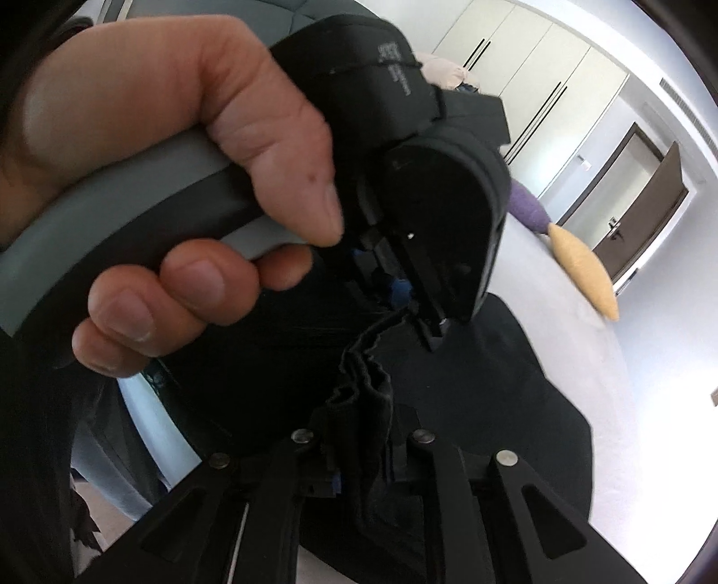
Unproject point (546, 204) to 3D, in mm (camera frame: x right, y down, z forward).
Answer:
(1917, -1100, 2224)

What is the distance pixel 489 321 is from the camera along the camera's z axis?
0.798ft

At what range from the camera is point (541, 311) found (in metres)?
0.391

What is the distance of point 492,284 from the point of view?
0.346m

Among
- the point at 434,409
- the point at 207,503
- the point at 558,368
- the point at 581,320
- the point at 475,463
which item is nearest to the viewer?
the point at 207,503

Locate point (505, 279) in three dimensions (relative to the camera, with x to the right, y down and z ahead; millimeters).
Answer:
(227, -49, 390)

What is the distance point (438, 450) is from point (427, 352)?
0.113 m

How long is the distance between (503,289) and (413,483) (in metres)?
0.354

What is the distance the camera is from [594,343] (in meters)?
0.473

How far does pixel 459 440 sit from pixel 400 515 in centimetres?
6.1

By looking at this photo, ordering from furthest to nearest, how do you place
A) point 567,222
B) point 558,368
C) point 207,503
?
1. point 567,222
2. point 558,368
3. point 207,503

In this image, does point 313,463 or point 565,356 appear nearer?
point 313,463

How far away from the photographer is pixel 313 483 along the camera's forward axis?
0.219ft

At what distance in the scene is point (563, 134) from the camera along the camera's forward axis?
148.1cm

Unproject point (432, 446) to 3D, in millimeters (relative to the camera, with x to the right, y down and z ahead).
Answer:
(22, 41, 75)

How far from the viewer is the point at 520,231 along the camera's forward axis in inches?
31.03

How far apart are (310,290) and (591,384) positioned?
1.517ft

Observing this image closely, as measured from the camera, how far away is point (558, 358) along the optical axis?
313mm

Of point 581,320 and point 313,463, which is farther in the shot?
point 581,320

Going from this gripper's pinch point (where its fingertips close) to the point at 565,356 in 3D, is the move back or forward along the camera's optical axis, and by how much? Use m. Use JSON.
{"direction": "forward", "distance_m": 0.205}

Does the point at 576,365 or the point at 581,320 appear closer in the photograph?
the point at 576,365

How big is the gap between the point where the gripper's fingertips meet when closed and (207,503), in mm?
91

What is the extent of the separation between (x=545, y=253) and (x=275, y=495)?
39.46 inches

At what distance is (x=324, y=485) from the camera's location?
0.219ft

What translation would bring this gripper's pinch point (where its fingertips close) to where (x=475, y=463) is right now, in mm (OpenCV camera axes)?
(35, 11, -58)

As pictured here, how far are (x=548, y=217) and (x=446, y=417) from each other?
3.524ft

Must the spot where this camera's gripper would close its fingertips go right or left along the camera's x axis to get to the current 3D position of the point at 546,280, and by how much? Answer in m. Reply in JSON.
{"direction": "right", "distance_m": 0.442}
